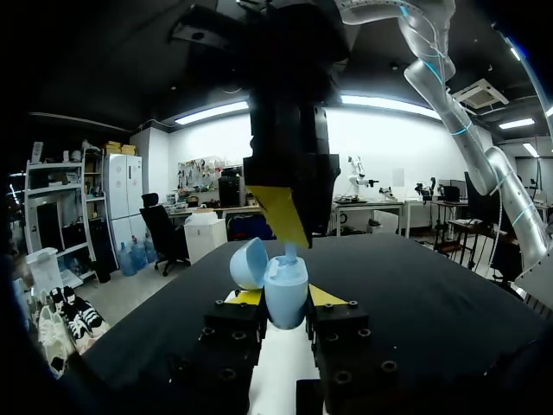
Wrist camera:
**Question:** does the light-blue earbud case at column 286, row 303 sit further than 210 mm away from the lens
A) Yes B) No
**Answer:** B

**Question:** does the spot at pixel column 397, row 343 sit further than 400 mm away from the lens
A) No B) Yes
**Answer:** A

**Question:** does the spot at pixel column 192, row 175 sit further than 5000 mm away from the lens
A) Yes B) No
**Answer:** B

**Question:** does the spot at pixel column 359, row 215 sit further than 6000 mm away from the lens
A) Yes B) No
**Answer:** B

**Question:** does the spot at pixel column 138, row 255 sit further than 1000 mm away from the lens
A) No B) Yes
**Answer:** B

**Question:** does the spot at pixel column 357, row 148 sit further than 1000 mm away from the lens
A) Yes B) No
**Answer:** A

